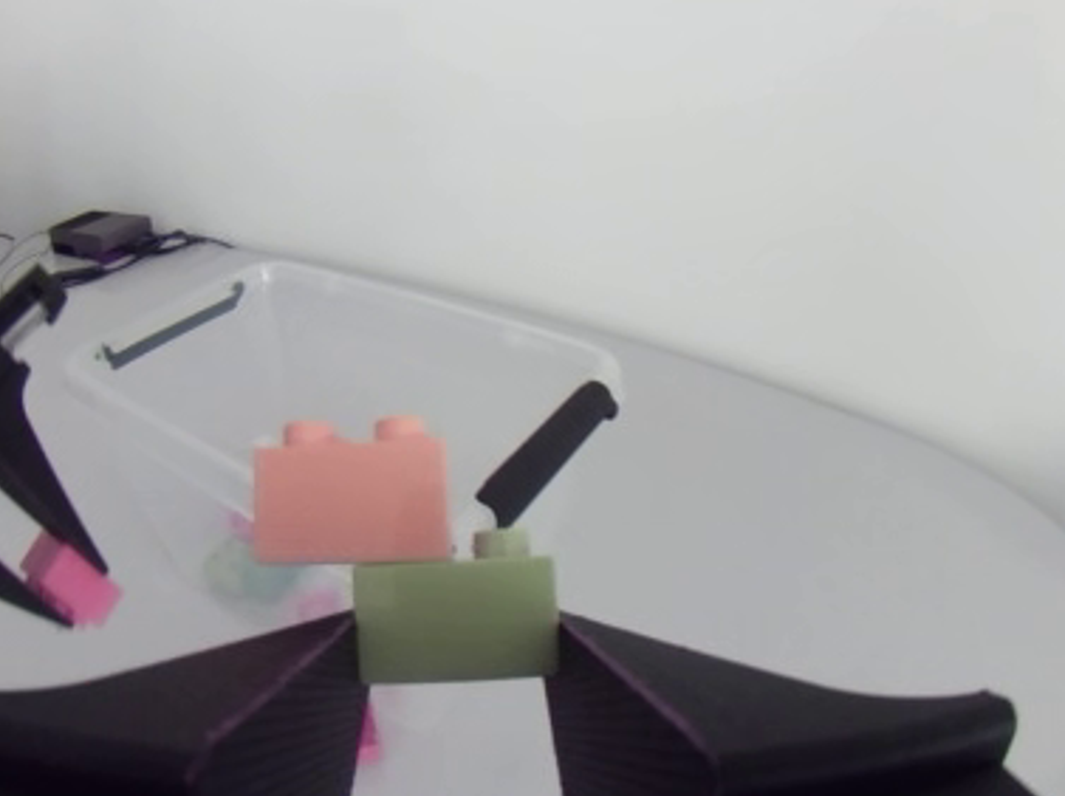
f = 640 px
Q1. How wide is the orange brick at (351, 495), so I know how far to open the claw, in inches?
A1. 0.8 inches

Q2. Work out which of the orange brick at (351, 495) and the container at (433, 303) is closer to the camera.
(A) the container
(B) the orange brick
A2. B

Q3. wondering how long the orange brick at (351, 495) is
(A) 0.7 inches
(B) 1.3 inches
A3. B

Q4. The container at (433, 303) and the green brick at (456, 616): distance?
(A) 12.2 inches
(B) 21.4 inches
A4. A

